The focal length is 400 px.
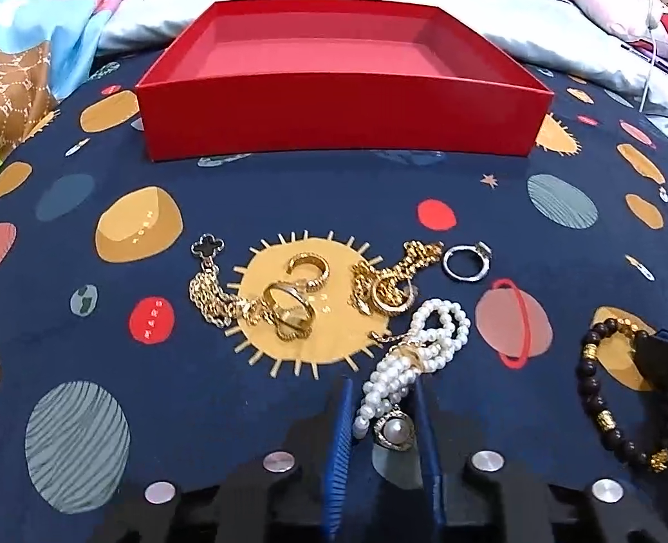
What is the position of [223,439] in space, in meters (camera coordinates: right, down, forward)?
(-0.037, 0.053, 0.116)

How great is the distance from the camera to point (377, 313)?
0.15 m

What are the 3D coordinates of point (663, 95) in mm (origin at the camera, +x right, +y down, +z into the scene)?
(494, -282, 405)

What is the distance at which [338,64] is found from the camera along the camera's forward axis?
1.037 feet

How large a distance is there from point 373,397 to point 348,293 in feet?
0.16

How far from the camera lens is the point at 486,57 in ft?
0.88

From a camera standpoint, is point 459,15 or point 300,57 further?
point 459,15

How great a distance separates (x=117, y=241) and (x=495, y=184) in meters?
0.20

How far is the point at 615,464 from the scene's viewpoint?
0.11m

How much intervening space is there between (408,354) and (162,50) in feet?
1.36

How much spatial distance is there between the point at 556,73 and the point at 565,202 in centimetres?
32.4

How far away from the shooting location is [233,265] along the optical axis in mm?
162

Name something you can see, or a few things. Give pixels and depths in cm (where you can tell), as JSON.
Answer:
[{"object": "silver ring", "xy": [466, 260]}, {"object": "pearl bracelet", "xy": [414, 361]}, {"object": "red box", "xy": [343, 78], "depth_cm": 18.4}, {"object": "planet-print bedspread", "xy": [60, 226], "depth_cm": 17.4}]

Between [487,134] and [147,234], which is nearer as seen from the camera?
[147,234]

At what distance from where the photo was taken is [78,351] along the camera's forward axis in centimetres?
13.0

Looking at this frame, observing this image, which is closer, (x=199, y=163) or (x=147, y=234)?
(x=147, y=234)

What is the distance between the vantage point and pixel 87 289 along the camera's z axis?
0.489 ft

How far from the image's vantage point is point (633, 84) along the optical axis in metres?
0.40
